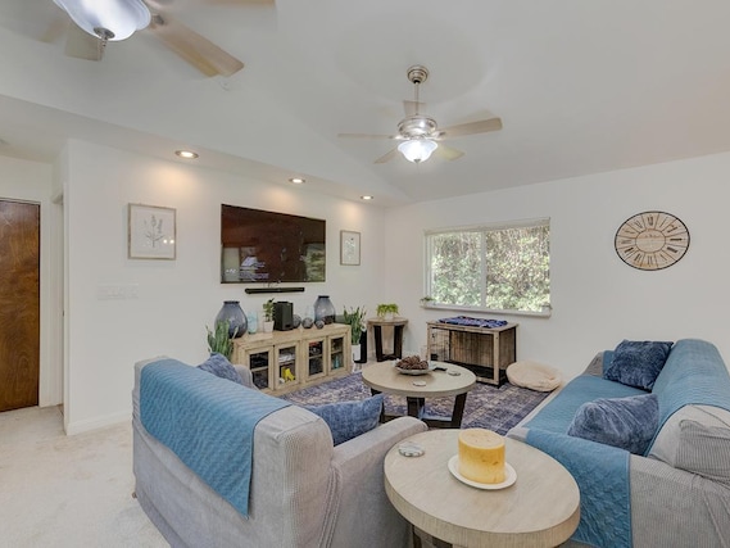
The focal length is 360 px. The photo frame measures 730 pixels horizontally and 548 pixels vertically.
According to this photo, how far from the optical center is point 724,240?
3191mm

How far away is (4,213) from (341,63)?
127 inches

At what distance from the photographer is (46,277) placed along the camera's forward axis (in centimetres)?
342

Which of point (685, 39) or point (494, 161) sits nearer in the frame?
point (685, 39)

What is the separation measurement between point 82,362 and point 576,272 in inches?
186

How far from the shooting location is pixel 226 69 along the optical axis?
7.06 ft

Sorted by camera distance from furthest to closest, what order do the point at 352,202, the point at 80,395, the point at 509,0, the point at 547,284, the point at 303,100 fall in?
1. the point at 352,202
2. the point at 547,284
3. the point at 303,100
4. the point at 80,395
5. the point at 509,0

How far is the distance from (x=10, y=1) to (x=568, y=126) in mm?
4061

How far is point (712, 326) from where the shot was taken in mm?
3246

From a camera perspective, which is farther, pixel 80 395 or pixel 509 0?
pixel 80 395

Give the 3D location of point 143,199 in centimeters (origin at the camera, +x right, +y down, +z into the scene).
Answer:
(-196, -66, 321)

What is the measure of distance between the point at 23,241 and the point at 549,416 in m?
4.51

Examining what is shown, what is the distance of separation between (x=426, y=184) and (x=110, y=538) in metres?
4.33

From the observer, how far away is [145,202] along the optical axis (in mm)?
3221

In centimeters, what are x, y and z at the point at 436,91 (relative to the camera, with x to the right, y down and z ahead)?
(59, -151, 300)

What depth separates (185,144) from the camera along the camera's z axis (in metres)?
3.01

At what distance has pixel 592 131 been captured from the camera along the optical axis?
10.5 feet

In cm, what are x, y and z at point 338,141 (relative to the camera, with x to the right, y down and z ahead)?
(-30, -150, 412)

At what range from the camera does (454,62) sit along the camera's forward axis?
2.68 meters

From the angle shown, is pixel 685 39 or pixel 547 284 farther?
pixel 547 284

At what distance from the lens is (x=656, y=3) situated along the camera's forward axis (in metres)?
2.08

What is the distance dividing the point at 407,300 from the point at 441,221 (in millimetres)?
1267

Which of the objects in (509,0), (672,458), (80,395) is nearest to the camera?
(672,458)
